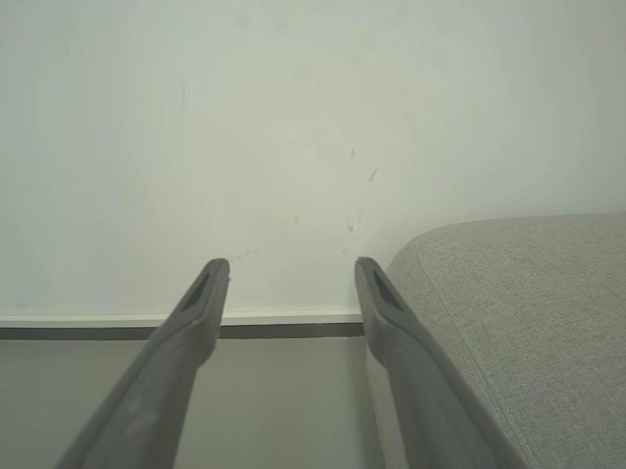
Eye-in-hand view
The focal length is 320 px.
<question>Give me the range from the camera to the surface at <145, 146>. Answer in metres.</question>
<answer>0.475 metres.</answer>
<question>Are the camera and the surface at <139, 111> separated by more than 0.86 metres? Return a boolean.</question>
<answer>False</answer>
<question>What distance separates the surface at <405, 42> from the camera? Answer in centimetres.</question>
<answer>41.5 centimetres.</answer>
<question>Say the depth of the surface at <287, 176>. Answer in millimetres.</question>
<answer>498 millimetres.</answer>
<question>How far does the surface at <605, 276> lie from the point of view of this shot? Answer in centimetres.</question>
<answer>25.4 centimetres.</answer>
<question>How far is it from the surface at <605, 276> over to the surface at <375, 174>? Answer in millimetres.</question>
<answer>309 millimetres.</answer>
